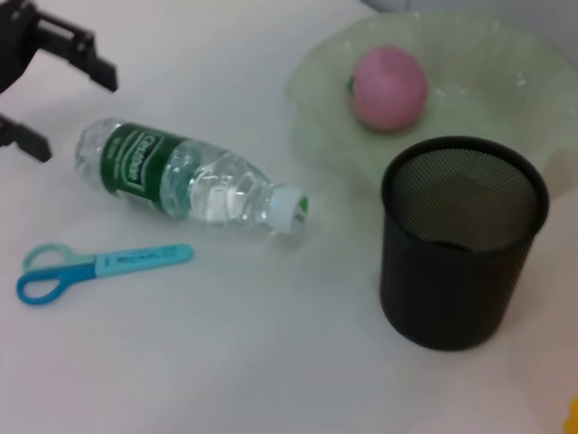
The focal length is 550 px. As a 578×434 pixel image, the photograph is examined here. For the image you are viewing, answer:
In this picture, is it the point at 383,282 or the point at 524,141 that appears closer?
the point at 383,282

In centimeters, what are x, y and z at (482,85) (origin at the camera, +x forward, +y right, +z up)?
(46.8, 15.9, 11.3)

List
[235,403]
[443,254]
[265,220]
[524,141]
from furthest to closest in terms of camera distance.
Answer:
[524,141] > [265,220] > [235,403] > [443,254]

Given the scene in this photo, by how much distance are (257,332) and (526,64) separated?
29.7cm

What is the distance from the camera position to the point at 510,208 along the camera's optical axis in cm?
30.8

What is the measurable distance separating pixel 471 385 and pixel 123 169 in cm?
27.2

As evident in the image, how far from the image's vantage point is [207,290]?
380 mm

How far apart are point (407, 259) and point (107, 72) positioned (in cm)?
29.9

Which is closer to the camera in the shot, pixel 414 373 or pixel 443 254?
pixel 443 254

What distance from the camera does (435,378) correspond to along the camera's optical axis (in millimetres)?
327

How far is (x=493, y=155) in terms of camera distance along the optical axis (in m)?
0.30

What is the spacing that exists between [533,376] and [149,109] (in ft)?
1.28

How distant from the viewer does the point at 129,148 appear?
39.4 centimetres

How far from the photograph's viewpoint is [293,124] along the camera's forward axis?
0.49 meters

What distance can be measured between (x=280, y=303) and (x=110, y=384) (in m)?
0.12

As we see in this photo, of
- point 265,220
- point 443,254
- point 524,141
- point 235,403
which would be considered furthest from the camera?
point 524,141

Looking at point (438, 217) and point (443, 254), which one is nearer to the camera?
point (443, 254)

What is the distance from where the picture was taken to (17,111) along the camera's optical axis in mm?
532

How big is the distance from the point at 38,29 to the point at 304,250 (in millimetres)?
260

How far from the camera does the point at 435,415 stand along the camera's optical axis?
12.31 inches

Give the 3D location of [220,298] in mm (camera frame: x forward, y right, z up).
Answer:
(375, -51, -55)

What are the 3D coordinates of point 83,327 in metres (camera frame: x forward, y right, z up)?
(0.369, -0.142, -0.073)

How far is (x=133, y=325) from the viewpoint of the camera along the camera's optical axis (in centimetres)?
36.7
